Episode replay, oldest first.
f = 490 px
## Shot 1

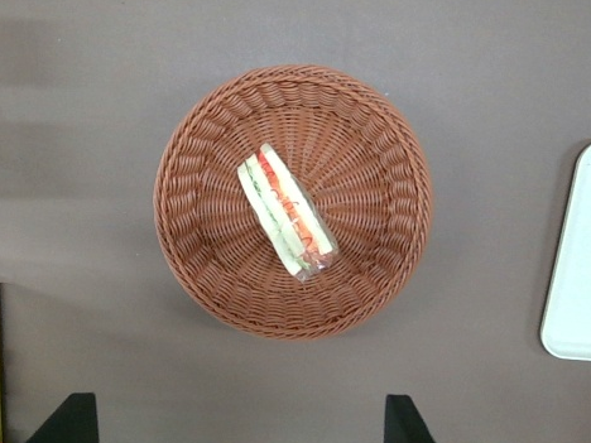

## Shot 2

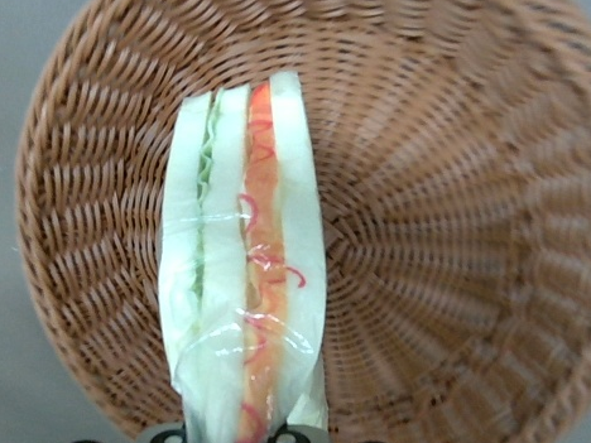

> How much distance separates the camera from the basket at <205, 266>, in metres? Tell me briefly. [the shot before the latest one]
About 0.557 metres from the camera.
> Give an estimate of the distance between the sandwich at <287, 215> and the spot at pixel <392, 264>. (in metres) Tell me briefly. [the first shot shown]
Looks like 0.147 metres.
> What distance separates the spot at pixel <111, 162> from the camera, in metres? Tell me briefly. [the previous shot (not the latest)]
Roughly 0.567 metres.
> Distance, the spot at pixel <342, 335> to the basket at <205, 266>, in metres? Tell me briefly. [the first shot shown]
Straight line: 0.191 metres.
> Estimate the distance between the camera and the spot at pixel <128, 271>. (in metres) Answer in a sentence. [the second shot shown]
The depth is 0.288 metres.
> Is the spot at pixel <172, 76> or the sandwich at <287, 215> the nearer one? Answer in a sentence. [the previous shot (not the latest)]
The sandwich at <287, 215> is closer.
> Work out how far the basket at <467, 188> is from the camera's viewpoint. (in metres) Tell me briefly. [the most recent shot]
Roughly 0.247 metres from the viewpoint.
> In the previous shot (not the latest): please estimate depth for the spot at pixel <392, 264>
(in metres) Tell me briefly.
Depth: 0.545 metres.
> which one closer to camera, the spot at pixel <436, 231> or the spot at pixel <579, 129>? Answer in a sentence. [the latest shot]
The spot at pixel <579, 129> is in front.
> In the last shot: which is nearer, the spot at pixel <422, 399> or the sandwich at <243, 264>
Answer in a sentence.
That would be the sandwich at <243, 264>.
